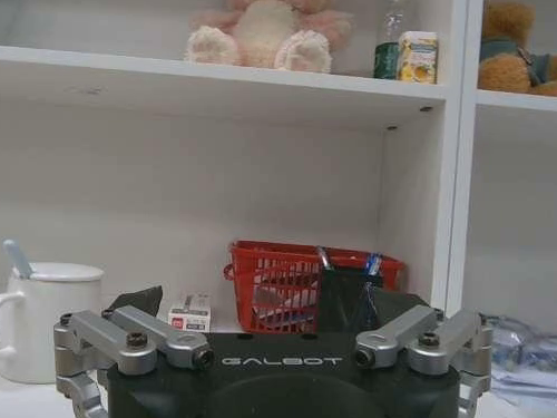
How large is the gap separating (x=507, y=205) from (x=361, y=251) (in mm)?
278

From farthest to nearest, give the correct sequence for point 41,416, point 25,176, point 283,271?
point 25,176 > point 283,271 > point 41,416

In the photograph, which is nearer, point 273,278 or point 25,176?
point 273,278

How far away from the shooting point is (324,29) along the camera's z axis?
0.65 m

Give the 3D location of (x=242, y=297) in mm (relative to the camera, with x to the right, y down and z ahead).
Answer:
(-51, 122, 607)

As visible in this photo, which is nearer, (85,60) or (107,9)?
(85,60)

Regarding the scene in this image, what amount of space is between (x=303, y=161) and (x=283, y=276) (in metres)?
0.26

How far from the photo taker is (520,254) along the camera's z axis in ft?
2.68

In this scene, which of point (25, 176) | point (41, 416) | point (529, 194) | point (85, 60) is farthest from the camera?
point (529, 194)

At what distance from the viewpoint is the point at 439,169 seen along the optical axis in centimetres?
56.2

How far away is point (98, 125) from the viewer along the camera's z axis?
0.75 m

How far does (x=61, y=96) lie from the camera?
67.5 centimetres

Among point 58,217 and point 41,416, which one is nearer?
point 41,416

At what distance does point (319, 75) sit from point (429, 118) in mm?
171

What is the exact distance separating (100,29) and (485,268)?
81.2 centimetres

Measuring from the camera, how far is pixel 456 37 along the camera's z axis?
1.824 ft

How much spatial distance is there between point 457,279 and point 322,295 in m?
0.17

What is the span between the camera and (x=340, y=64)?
0.79 metres

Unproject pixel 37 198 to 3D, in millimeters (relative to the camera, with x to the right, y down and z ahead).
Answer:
(-428, -17, 742)

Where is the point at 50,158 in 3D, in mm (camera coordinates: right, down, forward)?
(-405, -89, 744)

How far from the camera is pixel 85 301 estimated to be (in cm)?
39.8

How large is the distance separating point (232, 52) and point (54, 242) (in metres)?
0.46

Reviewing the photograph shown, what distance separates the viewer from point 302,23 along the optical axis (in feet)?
2.19
